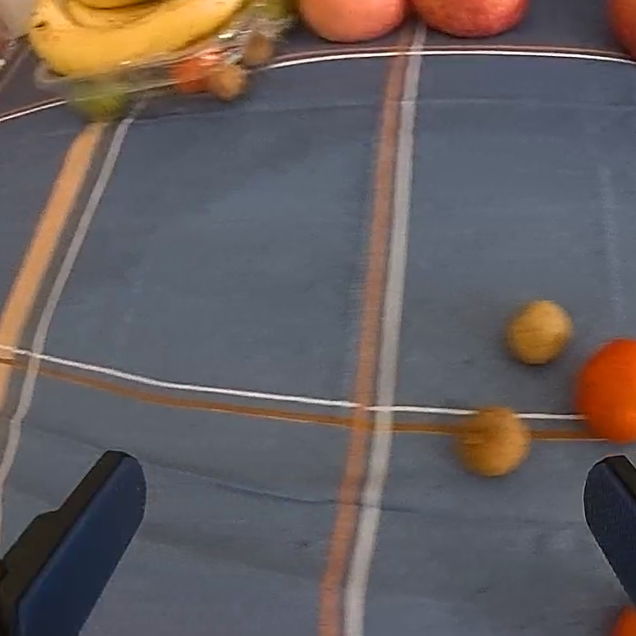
Input: Scanning the photo from the right edge inward, does the small brown fruit at (492, 446) show up later than the small orange at (626, 384)?
Output: yes
Input: To slide the small brown fruit at (492, 446) until it touches the small orange at (626, 384), which way, right or left, must the small brown fruit at (492, 446) be pushed as seen in the image?
Output: right
